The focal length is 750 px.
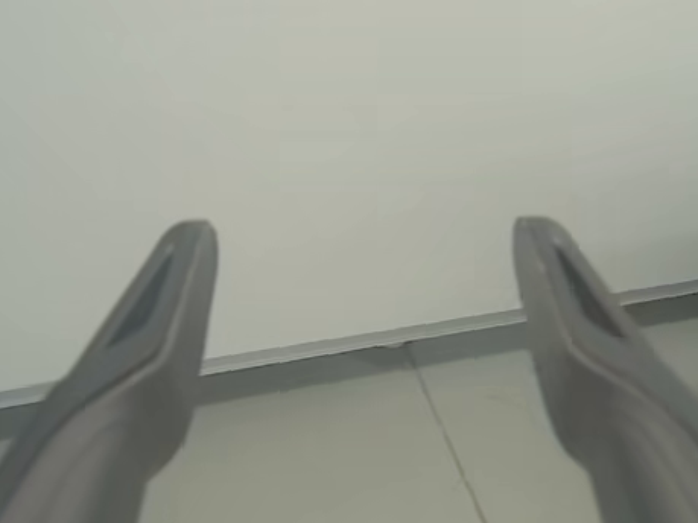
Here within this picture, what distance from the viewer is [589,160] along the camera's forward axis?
2.605ft

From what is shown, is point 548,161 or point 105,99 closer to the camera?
point 105,99

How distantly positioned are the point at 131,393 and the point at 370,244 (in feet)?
2.284

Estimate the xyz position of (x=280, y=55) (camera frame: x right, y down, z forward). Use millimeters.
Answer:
(-59, -182, 645)

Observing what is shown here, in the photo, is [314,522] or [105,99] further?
[314,522]

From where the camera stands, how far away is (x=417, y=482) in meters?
0.774

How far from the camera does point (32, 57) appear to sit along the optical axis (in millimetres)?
597

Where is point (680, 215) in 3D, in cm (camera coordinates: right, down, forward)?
(39.9, -5.5, 87.2)

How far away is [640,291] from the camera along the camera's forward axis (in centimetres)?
92.5

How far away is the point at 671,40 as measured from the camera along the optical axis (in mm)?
736

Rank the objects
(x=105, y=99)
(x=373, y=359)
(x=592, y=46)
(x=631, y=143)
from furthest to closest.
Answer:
(x=373, y=359) → (x=631, y=143) → (x=592, y=46) → (x=105, y=99)

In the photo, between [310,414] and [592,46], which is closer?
[592,46]

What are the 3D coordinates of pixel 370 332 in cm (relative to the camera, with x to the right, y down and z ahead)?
(2.6, 7.8, 84.4)

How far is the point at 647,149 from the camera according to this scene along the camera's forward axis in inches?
31.69

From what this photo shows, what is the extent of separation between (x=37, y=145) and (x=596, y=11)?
533mm

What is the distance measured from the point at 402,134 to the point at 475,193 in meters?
0.114

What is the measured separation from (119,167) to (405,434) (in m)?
0.415

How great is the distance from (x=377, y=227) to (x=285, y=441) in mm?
253

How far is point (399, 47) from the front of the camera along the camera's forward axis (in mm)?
669

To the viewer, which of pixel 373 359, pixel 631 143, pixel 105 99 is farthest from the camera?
pixel 373 359

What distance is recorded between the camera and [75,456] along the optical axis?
7.8 cm

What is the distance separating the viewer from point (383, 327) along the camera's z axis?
848 millimetres

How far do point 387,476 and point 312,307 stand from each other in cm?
18.9
